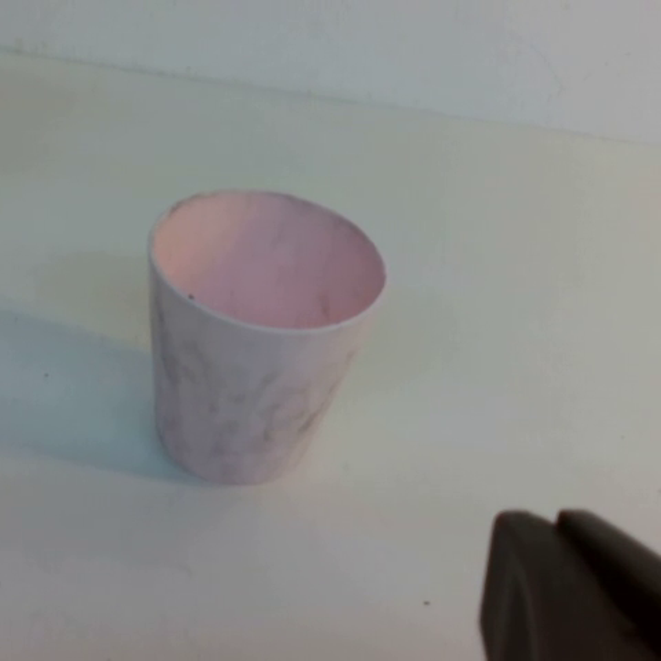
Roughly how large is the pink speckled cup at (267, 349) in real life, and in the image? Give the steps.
Real size ≈ 10.6 cm
Endpoints: (267, 193), (267, 479)
Size in the image = 479 - 193 = 286 px
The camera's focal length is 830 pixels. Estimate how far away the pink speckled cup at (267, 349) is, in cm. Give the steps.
Distance = focal length * real size / size in the image = 830 * 10.6 / 286 = 30.8 cm
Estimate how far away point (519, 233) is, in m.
0.490
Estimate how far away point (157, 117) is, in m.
0.533
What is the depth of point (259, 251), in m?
0.314
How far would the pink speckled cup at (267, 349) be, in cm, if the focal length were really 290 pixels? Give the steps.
Distance = focal length * real size / size in the image = 290 * 10.6 / 286 = 10.7 cm
